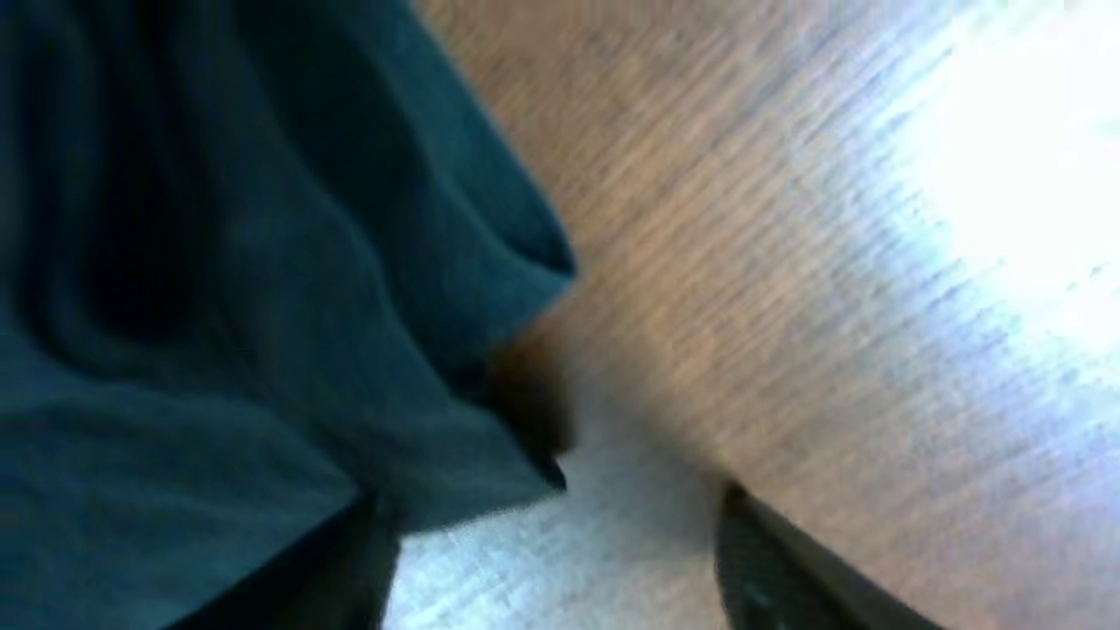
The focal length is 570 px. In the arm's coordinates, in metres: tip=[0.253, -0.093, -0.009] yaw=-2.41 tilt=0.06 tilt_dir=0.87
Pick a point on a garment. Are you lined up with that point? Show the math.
Garment: at (286, 245)
Going straight down, the gripper lands at: (554, 510)
Offset right in the picture ~ -0.031 m
Offset up in the picture ~ 0.051 m
Picture right, in the arm's axes = (cos(yaw), sin(yaw)) = (cos(-2.41), sin(-2.41)) = (-0.744, -0.668)
Picture up, in the arm's axes = (-sin(yaw), cos(yaw)) = (0.668, -0.744)
Move = offset right * picture right + offset up * picture up = -0.031 * (-0.744, -0.668) + 0.051 * (0.668, -0.744) = (0.057, -0.017) m
New position = tip + move = (0.253, -0.093) + (0.057, -0.017) = (0.310, -0.110) m
Length of the move = sqrt(0.057**2 + (-0.017)**2) = 0.059 m
Lined up (within 0.02 m)? 0.059 >= 0.02, so no
